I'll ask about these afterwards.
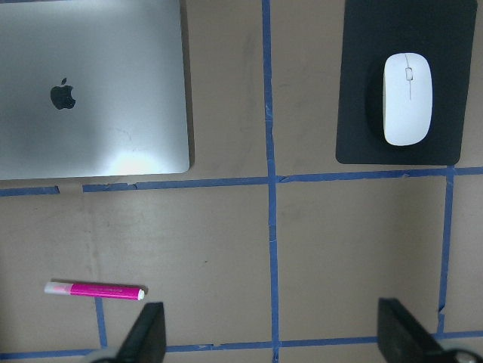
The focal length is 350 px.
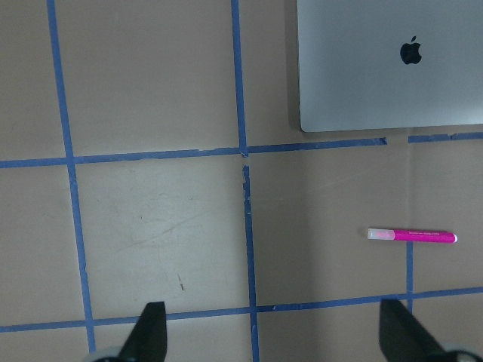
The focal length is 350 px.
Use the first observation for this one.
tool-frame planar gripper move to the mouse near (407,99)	7.3 in right / 5.0 in up
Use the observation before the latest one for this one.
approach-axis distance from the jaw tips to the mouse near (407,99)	11.0 in
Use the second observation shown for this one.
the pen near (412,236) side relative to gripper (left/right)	right
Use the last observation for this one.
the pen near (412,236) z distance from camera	20.4 in
